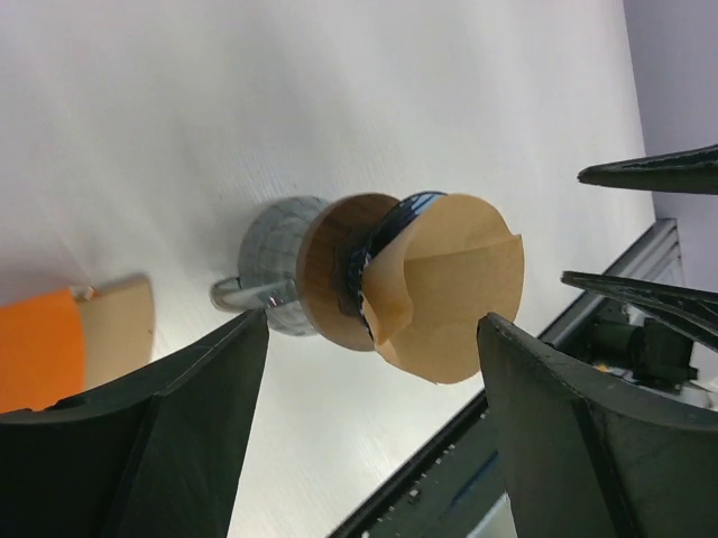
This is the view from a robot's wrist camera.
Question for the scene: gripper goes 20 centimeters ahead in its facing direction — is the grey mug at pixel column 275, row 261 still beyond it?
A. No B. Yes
A
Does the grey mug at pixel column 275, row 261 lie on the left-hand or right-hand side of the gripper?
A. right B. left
B
